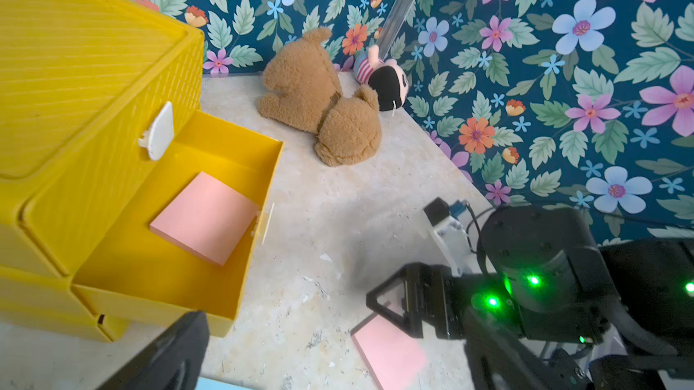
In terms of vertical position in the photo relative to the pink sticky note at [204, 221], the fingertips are further down.
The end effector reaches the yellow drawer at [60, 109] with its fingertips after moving 15 centimeters to the left, 5 centimeters up and 9 centimeters forward.
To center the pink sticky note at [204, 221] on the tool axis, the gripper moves 14 centimeters to the left and 8 centimeters down.
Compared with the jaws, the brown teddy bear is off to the left.
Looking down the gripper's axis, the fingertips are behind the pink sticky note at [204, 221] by 16 centimeters.
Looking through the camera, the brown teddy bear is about 48 centimeters away.
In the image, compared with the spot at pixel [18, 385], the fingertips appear higher.
